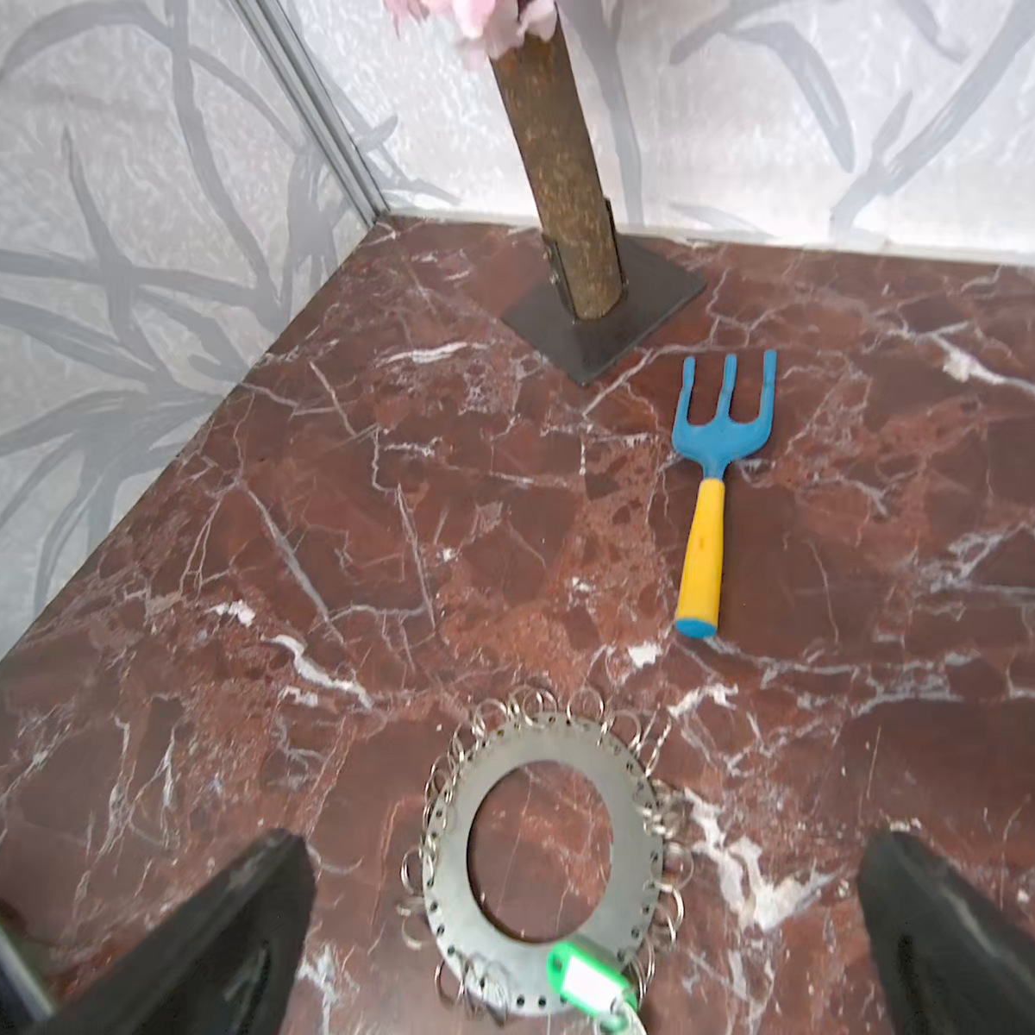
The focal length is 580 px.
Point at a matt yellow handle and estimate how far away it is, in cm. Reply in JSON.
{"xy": [701, 569], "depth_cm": 36.4}
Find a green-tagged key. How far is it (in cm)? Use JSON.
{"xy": [586, 982], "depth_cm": 28.4}
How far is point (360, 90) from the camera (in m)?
0.656
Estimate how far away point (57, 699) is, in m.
0.489
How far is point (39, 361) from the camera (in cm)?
55.5
